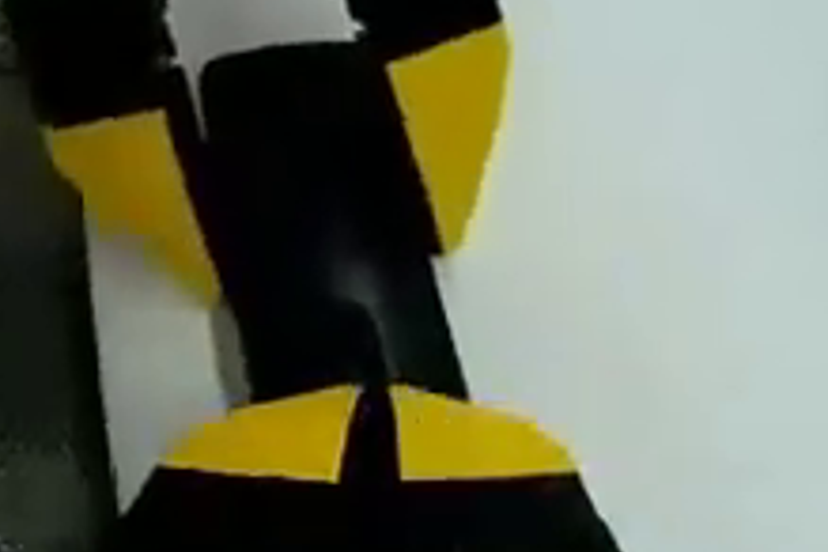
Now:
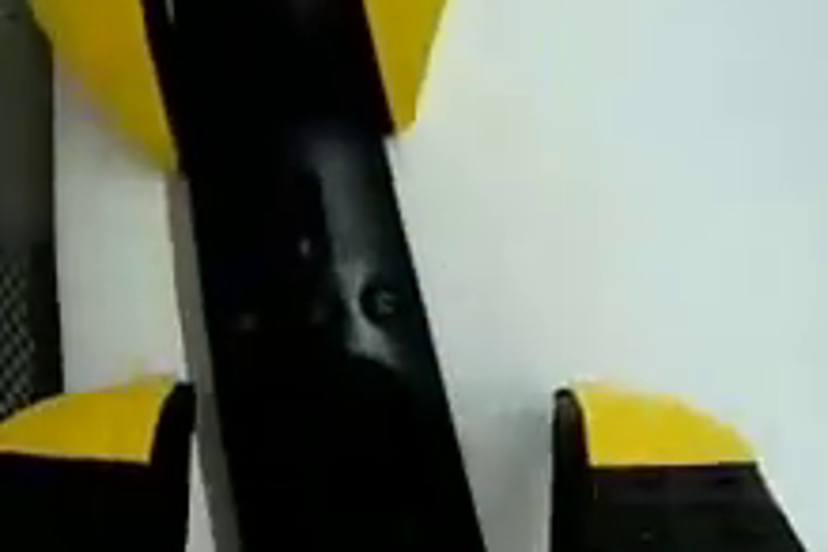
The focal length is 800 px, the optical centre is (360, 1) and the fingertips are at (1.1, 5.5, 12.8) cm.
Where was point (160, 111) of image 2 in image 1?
[200, 244]
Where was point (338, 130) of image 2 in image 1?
[387, 259]
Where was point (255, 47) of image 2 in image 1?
[295, 174]
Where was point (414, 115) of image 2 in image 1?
[462, 237]
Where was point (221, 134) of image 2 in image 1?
[265, 264]
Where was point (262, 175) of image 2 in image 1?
[312, 311]
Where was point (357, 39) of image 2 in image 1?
[403, 171]
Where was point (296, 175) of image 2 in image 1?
[347, 310]
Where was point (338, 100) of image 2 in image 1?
[385, 230]
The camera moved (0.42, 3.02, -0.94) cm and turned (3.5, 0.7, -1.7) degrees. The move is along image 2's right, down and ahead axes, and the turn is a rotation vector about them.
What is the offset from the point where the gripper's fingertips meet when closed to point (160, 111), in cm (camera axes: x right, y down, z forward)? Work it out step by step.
Match in image 1: (200, 244)
Lens distortion: small
With the camera's turn undone = (200, 244) rotated by (-3.5, -0.7, 1.7) degrees = (178, 294)
Parallax in y = 294 - 111 = 183 px
Pixels from centre = 294 - 1 = 293 px
Depth = (focal length * move down - pixels from centre * move ahead) / parallax = (800 * 3.02 - 293 * (-0.94)) / 183 = (2416 - (-275.42)) / 183 = 2691.42 / 183 = 14.7 cm
Right of the camera = (x - centre x) * depth / focal length = (160 - 360) * 14.7 / 800 = -3.7 cm
Down from the camera = (y - centre y) * depth / focal length = (111 - 1) * 14.7 / 800 = 2.0 cm
Offset = (right, down, depth) - fingertips = (-3.7, 2.0, 14.7) - (1.1, 5.5, 12.8) = (-4.8, -3.5, 1.9) cm
Between the fingers? no
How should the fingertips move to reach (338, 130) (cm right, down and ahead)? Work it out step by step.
Match in image 1: (387, 259)
Lens distortion: small
With the camera's turn undone = (387, 259) rotated by (-3.5, -0.7, 1.7) degrees = (369, 315)
Parallax in y = 315 - 130 = 185 px
Pixels from centre = 315 - 1 = 314 px
Depth = (focal length * move down - pixels from centre * move ahead) / parallax = (800 * 3.02 - 314 * (-0.94)) / 185 = (2416 - (-295.16)) / 185 = 2711.16 / 185 = 14.7 cm
Right of the camera = (x - centre x) * depth / focal length = (338 - 360) * 14.7 / 800 = -0.4 cm
Down from the camera = (y - centre y) * depth / focal length = (130 - 1) * 14.7 / 800 = 2.4 cm
Offset = (right, down, depth) - fingertips = (-0.4, 2.4, 14.7) - (1.1, 5.5, 12.8) = (-1.5, -3.1, 1.9) cm
Between the fingers? no
